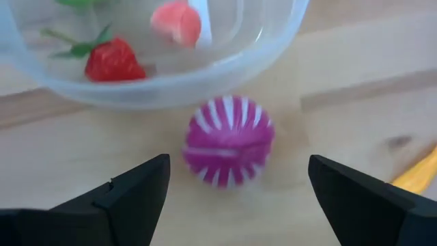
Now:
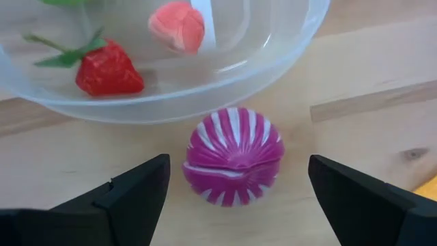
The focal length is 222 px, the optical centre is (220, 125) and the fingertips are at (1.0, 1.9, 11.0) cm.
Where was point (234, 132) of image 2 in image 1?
[228, 117]
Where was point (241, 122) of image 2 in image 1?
[234, 108]
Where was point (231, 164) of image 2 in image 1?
[226, 144]
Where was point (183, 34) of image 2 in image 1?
[181, 29]
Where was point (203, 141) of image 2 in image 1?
[200, 125]
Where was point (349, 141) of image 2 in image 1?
[337, 130]
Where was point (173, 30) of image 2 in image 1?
[172, 26]
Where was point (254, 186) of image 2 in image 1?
[247, 165]
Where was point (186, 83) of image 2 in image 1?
[184, 74]
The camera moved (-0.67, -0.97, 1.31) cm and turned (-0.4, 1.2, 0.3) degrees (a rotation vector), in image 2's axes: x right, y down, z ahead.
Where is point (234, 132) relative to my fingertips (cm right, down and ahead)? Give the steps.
Same point in image 1: (228, 117)
Lens distortion: small
With the camera's turn undone = (228, 117) rotated by (0.4, -1.2, -0.3) degrees = (223, 115)
Disparity in y = 115 − 132 = -17 px
Pixels from centre = 115 − 125 = -10 px
Depth = (focal length × move down − pixels from centre × move ahead) ÷ disparity = (222 × (-0.97) − (-10) × 1.31) ÷ (-17) = (-215.34 − (-13.1)) ÷ (-17) = -202.24 ÷ (-17) = 11.9 cm
Right of the camera = (x − centre x) × depth ÷ focal length = (234 − 220) × 11.9 ÷ 222 = 0.8 cm
Down from the camera = (y − centre y) × depth ÷ focal length = (132 − 125) × 11.9 ÷ 222 = 0.4 cm
From the fingertips = (right, down, depth) − fingertips = (0.8, 0.4, 11.9) − (1.0, 1.9, 11.0) = (-0.2, -1.5, 0.9) cm
Between the fingers? maybe
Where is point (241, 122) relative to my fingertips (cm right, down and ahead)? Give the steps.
Same point in image 1: (234, 108)
Lens distortion: small
With the camera's turn undone = (234, 108) rotated by (0.4, -1.2, -0.3) degrees = (229, 106)
Disparity in y = 106 − 122 = -16 px
Pixels from centre = 106 − 125 = -19 px
Depth = (focal length × move down − pixels from centre × move ahead) ÷ disparity = (222 × (-0.97) − (-19) × 1.31) ÷ (-16) = (-215.34 − (-24.89)) ÷ (-16) = -190.45 ÷ (-16) = 11.9 cm
Right of the camera = (x − centre x) × depth ÷ focal length = (241 − 220) × 11.9 ÷ 222 = 1.1 cm
Down from the camera = (y − centre y) × depth ÷ focal length = (122 − 125) × 11.9 ÷ 222 = -0.2 cm
From the fingertips = (right, down, depth) − fingertips = (1.1, -0.2, 11.9) − (1.0, 1.9, 11.0) = (0.1, -2.1, 0.9) cm
Between the fingers? no
